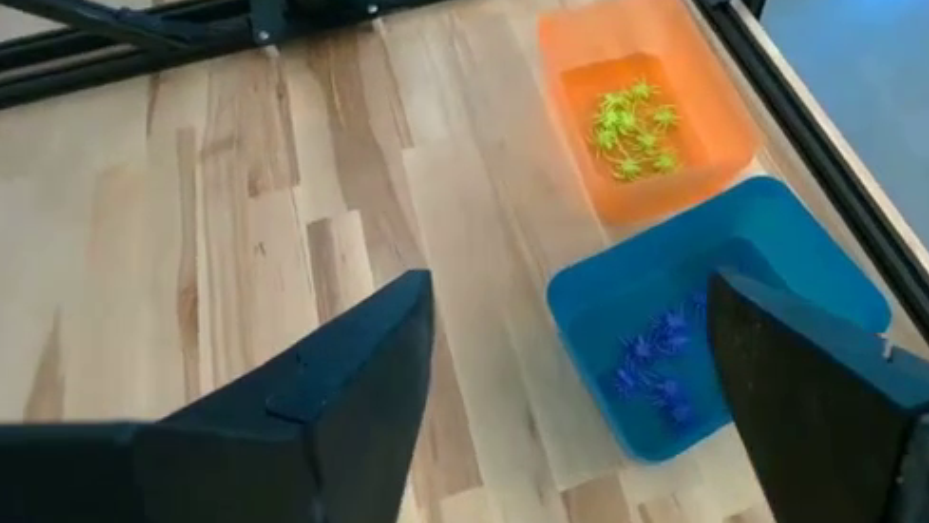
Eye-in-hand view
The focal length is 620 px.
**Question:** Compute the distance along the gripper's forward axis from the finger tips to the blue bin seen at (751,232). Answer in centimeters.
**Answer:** Around 32.8 cm to go.

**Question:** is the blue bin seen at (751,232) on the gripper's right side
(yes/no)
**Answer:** Yes

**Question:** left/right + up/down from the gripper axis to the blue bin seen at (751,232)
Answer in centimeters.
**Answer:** Go 16.3 cm to the right and 14.0 cm down.

